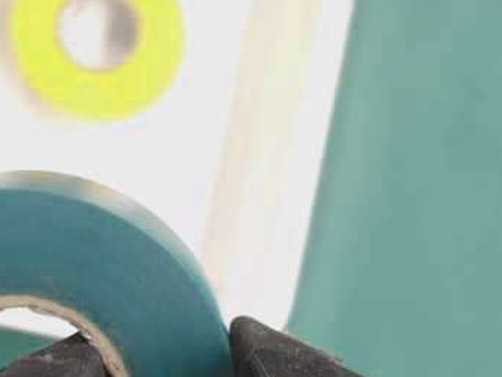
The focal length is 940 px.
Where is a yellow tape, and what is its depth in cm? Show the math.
Location: (103, 94)
Edge pixels: (12, 44), (182, 44)
Size in pixels = 182 − 12 = 170 px
Real size ≈ 7.3 cm
Depth = focal length × real size / size in pixels = 940 × 7.3 / 170 = 40.4 cm
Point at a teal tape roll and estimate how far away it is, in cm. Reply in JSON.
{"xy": [60, 245], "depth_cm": 14.0}
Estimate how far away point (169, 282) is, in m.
0.14
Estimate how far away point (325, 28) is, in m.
0.38
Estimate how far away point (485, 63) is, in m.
0.41
